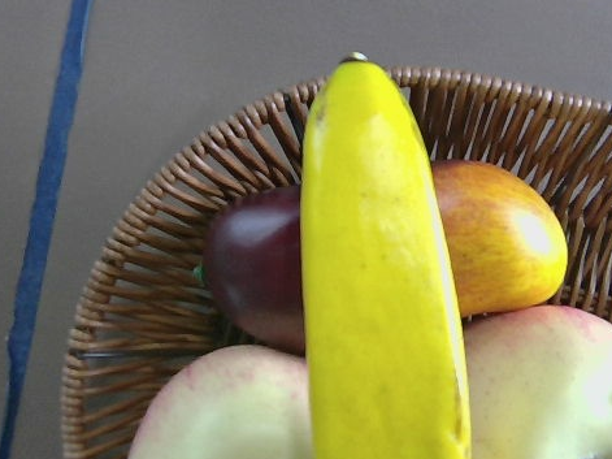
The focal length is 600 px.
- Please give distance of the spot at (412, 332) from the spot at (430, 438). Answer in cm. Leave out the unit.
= 2.0
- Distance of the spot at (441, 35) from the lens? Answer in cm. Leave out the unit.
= 24.0
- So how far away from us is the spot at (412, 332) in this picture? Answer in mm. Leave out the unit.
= 114
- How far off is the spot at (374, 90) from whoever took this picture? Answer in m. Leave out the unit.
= 0.135
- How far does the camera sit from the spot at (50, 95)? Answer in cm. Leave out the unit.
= 25.0
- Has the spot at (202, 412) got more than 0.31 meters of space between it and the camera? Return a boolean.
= False
